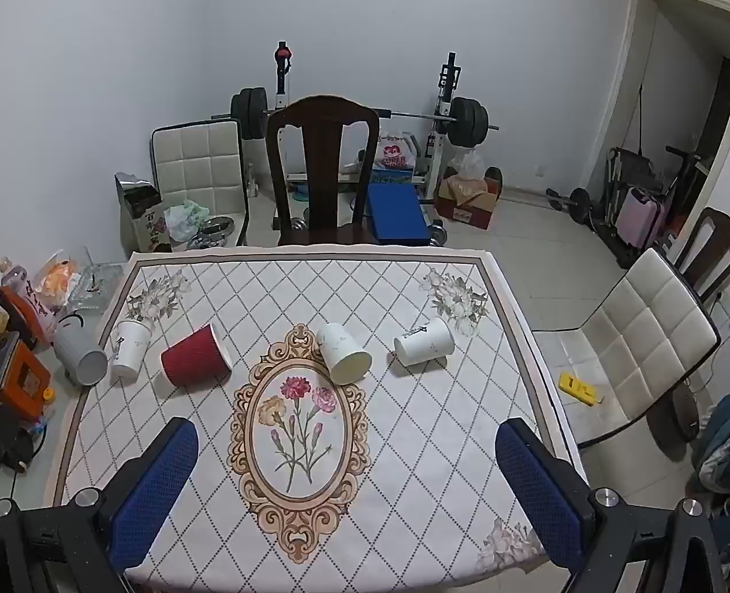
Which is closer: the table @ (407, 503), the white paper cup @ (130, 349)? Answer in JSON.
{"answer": "table"}
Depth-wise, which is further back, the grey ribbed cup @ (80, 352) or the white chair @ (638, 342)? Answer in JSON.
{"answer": "white chair"}
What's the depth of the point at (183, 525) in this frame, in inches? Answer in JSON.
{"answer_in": 14.8}
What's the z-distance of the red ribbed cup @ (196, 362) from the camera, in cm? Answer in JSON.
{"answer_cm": 50.6}
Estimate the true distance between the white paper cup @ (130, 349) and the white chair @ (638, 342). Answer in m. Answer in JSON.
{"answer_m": 1.307}
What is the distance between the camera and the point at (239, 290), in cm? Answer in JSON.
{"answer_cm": 70.6}
